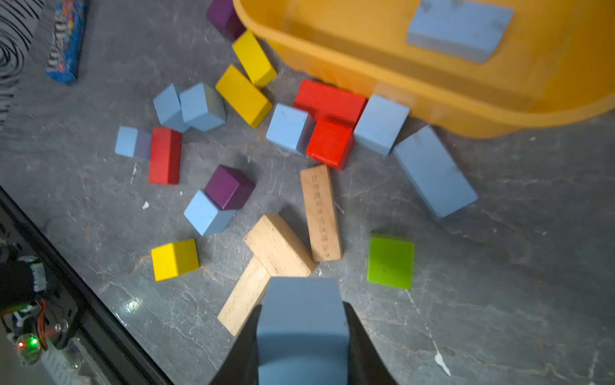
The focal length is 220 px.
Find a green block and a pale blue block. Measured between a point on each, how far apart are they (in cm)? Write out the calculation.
Green block: pixel (390, 260), depth ≈ 15.1 cm
Pale blue block: pixel (301, 300), depth ≈ 8.2 cm
Gap in the image plane ≈ 6.3 cm
Depth gap = 15.1 - 8.2 = 6.9 cm
Straight-line distance = √(gap in the image plane² + depth gap²) = √(6.3² + 6.9²) = 9.3 cm
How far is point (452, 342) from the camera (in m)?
0.162
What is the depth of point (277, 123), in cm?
18.2
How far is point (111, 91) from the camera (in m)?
0.294
